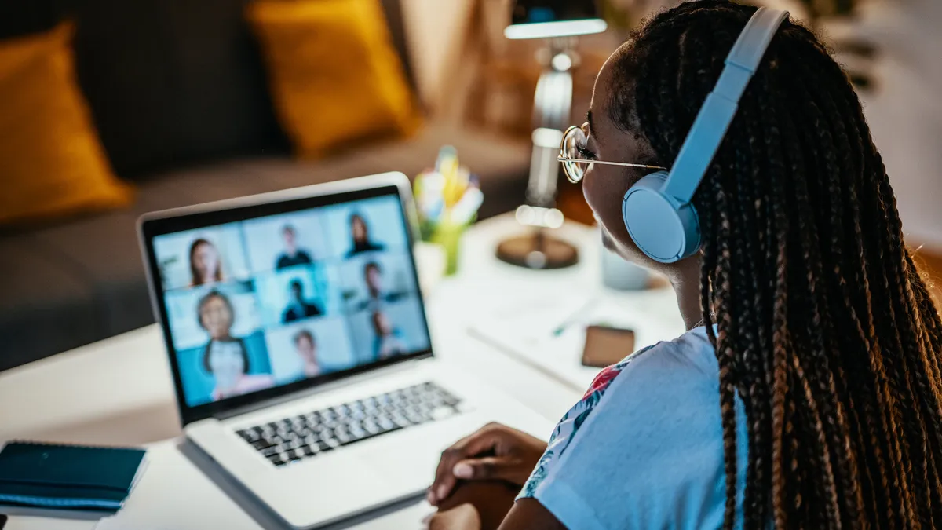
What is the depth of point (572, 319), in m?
1.324
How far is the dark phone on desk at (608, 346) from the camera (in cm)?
120.5
